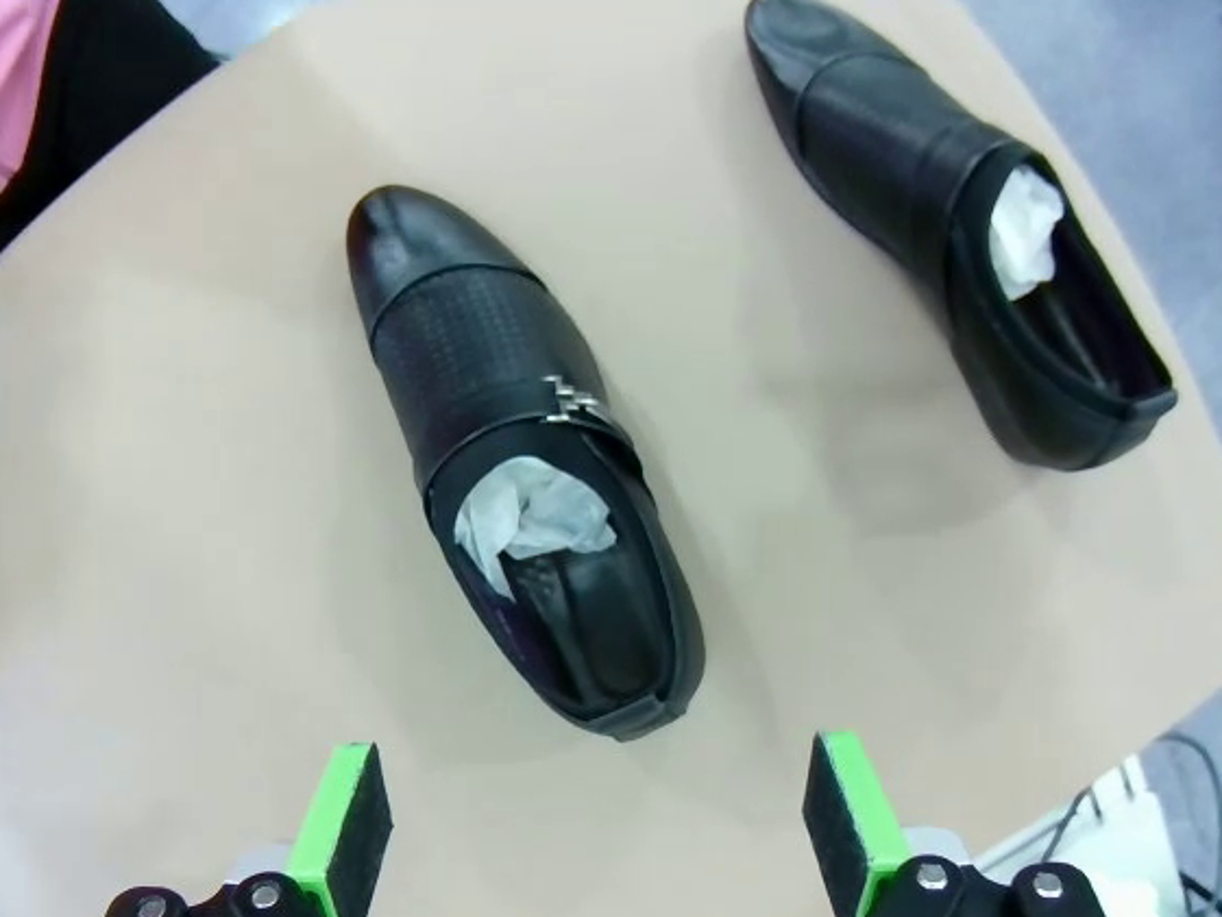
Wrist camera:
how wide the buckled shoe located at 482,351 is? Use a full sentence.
The breadth of the buckled shoe located at 482,351 is about 75 mm.
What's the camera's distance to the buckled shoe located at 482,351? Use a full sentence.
Seen from the camera, the buckled shoe located at 482,351 lies at a depth of 303 mm.
